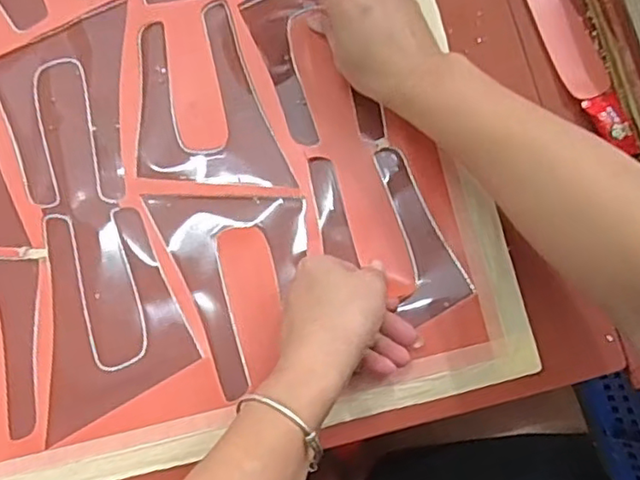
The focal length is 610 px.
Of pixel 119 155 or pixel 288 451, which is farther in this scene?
pixel 119 155

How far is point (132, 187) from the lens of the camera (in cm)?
45.3

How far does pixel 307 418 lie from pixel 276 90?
252mm

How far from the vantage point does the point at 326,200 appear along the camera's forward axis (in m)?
0.45

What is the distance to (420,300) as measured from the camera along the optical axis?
1.403 feet

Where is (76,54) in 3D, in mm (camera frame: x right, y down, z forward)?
(-186, -141, 480)

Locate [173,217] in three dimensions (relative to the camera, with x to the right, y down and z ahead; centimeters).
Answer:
(-10.6, -1.6, 44.8)

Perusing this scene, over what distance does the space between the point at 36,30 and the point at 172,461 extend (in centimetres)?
34.0

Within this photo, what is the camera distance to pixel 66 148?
1.517 feet

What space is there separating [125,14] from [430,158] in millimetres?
260

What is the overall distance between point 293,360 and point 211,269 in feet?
0.40

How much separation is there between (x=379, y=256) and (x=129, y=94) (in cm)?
22.5

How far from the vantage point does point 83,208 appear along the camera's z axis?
1.482 feet

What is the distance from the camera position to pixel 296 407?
1.078 ft

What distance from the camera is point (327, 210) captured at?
0.45 meters

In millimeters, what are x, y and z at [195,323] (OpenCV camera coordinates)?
(-87, 59, 431)

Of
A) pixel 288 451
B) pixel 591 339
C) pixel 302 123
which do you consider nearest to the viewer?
pixel 288 451

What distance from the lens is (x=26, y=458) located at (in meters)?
0.41

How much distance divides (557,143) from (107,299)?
315 millimetres

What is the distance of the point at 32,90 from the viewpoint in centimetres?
47.3

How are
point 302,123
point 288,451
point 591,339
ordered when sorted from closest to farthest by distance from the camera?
point 288,451
point 591,339
point 302,123

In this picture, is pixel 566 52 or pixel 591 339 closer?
pixel 591 339
